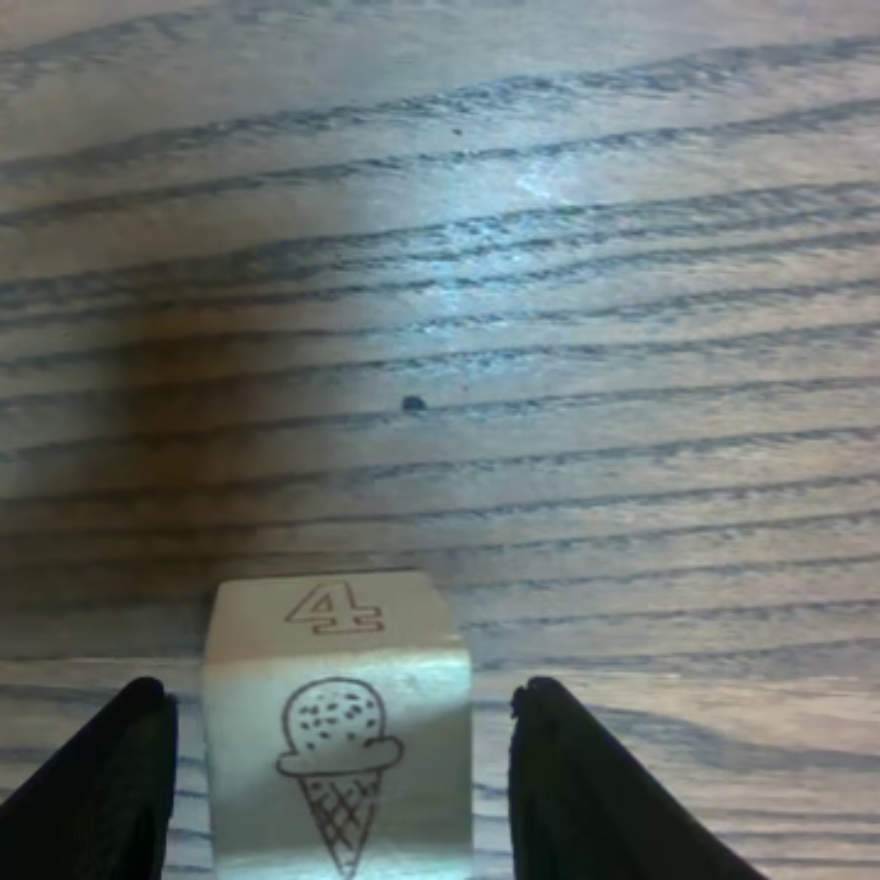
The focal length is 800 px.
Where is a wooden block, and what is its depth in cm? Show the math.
Pixel: (338, 661)
Edges: (206, 726), (470, 726)
Span in pixels = 470 - 206 = 264 px
Real span ≈ 2.9 cm
Distance = focal length · real span / span in pixels = 800 · 2.9 / 264 = 8.8 cm
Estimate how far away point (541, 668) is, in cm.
12.1
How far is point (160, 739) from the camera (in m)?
0.088
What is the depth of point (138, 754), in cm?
7.9
